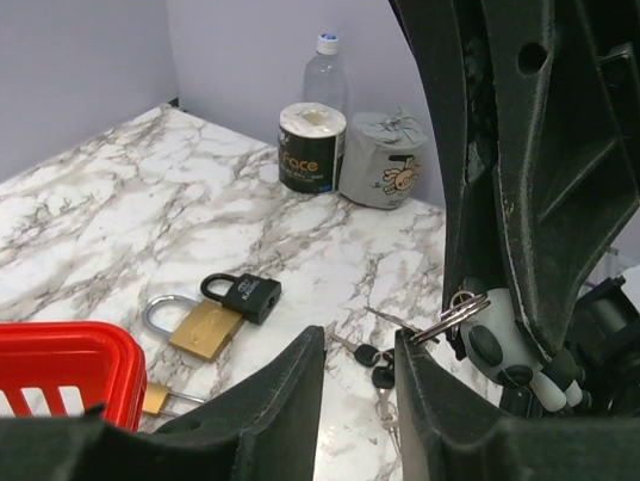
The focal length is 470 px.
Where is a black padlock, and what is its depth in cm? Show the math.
Location: (252, 295)
Endpoints: (229, 310), (249, 274)
Size in the image = √((249 - 229)² + (310 - 274)²) = 41 px
Actual size ≈ 5.0 cm
Depth = focal length × actual size / size in the image = 470 × 5.0 / 41 = 57.3 cm
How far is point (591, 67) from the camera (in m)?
0.14
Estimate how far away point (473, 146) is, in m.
0.14
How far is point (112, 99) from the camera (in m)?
0.75
